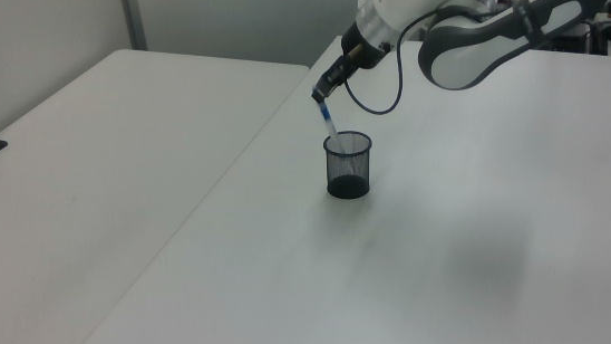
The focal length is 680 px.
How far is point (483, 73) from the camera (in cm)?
96.1
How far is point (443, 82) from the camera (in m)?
0.98
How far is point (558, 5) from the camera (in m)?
0.88
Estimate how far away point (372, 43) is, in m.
1.06
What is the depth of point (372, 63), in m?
1.11
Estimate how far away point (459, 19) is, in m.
0.96
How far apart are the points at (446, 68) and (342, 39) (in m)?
0.22
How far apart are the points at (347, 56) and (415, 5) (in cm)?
15.6
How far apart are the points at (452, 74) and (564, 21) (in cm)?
15.8
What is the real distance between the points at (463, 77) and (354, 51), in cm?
20.6
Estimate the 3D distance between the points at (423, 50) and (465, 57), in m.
0.06
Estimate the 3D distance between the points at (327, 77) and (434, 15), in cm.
20.1
